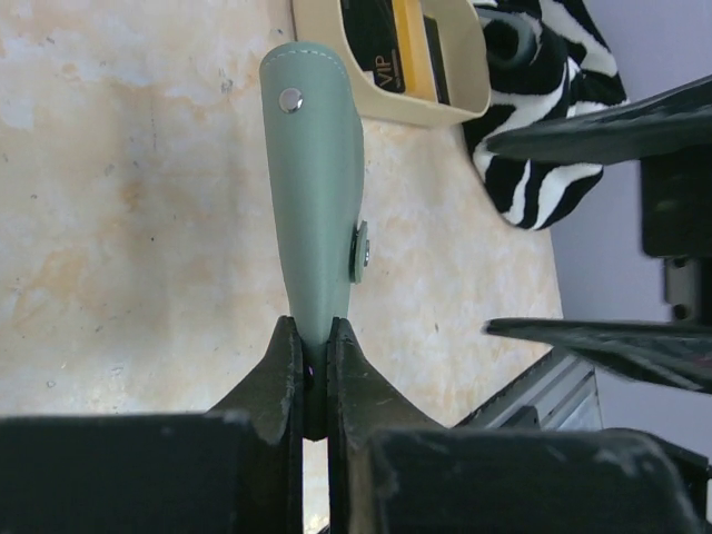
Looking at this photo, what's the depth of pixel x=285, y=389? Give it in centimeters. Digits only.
8.8
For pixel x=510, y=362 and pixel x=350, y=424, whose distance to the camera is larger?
pixel x=510, y=362
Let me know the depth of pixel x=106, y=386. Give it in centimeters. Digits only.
20.0
